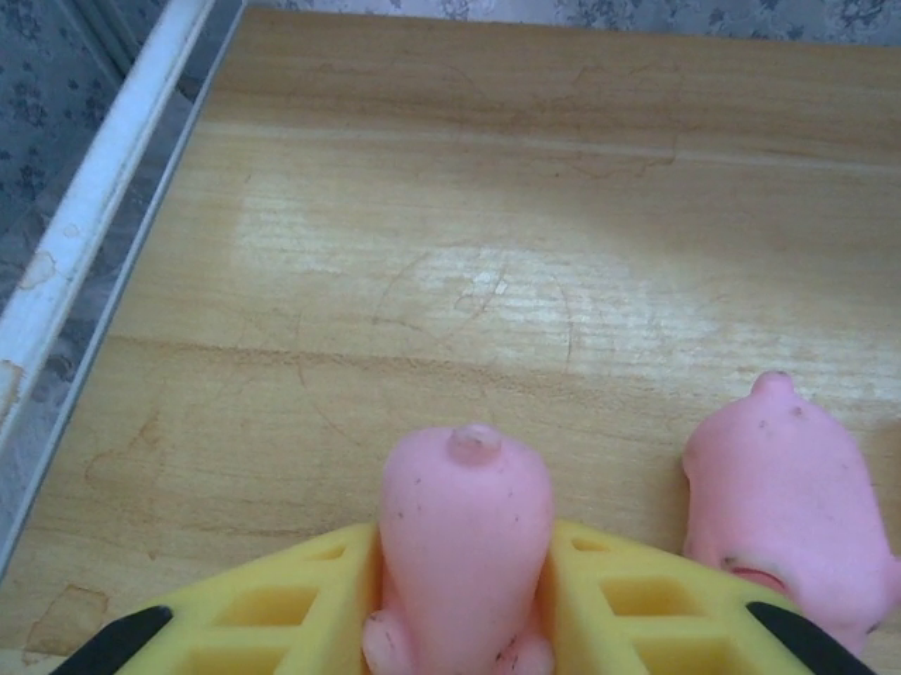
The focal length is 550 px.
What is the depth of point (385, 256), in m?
0.14
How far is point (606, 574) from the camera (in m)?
0.07
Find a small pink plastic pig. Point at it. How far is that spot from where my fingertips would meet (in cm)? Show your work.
Where the fingertips would meet: pixel (458, 546), depth ≈ 9.3 cm
Small pink plastic pig: pixel (468, 495), depth ≈ 7.6 cm
Ahead = object depth - fingertip depth = 7.6 - 9.3 = -1.7 cm
Right of the fingertips ≈ 0.1 cm
Down from the fingertips ≈ -1.3 cm
Straight-line distance = sqrt(ahead^2 + right^2 + down^2) = sqrt((-1.7)^2 + 0.1^2 + (-1.3)^2) = 2.1 cm
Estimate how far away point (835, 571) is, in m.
0.08
